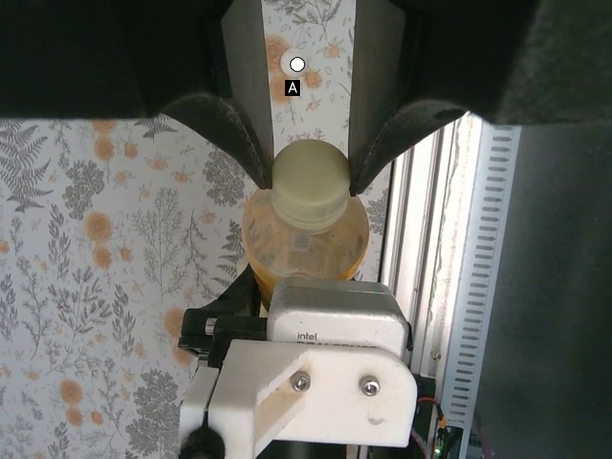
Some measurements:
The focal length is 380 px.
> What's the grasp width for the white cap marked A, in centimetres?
3cm or so.
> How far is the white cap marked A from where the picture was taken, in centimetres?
43cm, roughly.
